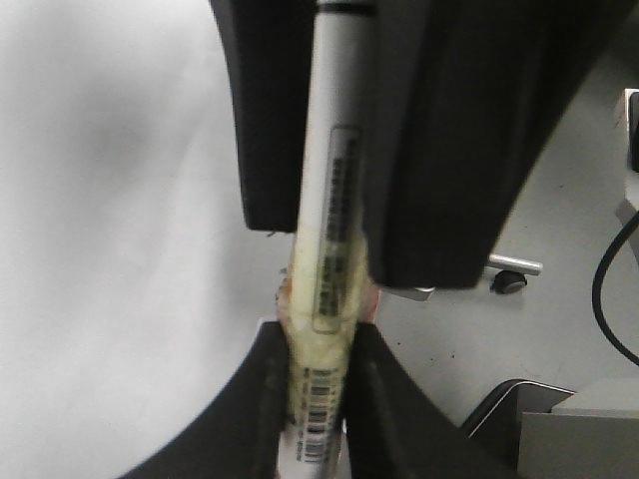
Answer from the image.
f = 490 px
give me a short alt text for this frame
Close-up from a gripper camera over a pale surface.
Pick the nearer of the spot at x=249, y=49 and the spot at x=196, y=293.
spot at x=249, y=49
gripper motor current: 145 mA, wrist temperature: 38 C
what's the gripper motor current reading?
The gripper motor current is 145 mA.
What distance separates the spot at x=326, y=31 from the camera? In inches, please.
3.5
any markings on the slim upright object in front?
dark printed marks along its side
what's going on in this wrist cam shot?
A slim, pale marker-like object is upright by the dark gripper fingers, with a light grey surface and a black cable behind it.
